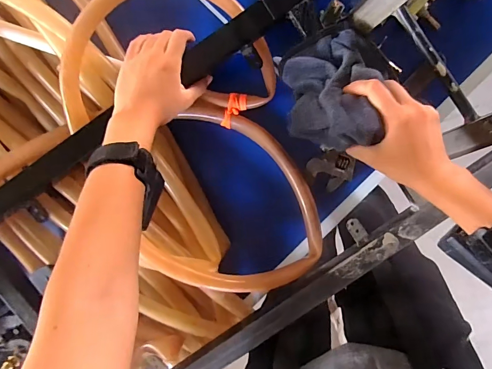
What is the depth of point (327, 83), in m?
0.326
